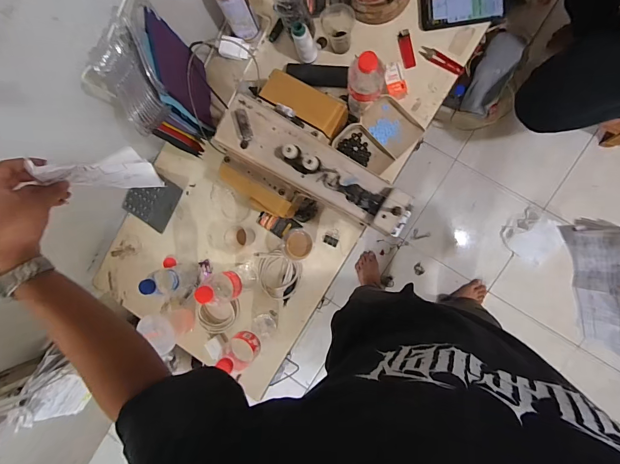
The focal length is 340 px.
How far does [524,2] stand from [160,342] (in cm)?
178.8

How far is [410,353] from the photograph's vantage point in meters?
0.34

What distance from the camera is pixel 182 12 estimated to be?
69.2cm

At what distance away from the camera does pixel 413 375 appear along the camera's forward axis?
0.29 metres

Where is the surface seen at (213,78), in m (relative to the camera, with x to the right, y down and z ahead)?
(-0.237, -0.376, 0.846)

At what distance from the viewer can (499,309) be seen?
1398 mm

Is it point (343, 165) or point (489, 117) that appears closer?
point (343, 165)

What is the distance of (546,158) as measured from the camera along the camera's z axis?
1.36m

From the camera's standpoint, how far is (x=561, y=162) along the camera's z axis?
1.36 meters

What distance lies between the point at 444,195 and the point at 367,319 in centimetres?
102.4

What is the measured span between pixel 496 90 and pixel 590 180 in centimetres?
61.4

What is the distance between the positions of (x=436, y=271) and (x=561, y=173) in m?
0.64

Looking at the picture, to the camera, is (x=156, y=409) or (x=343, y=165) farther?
(x=343, y=165)

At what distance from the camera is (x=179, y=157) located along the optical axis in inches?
34.05

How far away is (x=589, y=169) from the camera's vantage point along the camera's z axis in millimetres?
1357

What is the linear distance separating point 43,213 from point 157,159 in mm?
461

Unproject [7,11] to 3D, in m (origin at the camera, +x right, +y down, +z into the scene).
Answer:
(-0.389, -0.284, 0.448)

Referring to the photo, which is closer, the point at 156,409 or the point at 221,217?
the point at 156,409

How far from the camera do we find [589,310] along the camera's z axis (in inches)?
23.90

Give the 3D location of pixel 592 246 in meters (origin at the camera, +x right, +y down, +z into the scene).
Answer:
(0.486, 0.025, 0.583)

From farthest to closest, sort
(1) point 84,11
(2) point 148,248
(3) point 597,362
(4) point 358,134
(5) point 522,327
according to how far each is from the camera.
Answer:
(5) point 522,327 > (3) point 597,362 > (2) point 148,248 > (4) point 358,134 > (1) point 84,11

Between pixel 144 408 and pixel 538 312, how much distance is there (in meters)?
1.44

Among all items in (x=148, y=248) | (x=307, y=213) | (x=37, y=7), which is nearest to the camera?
(x=37, y=7)
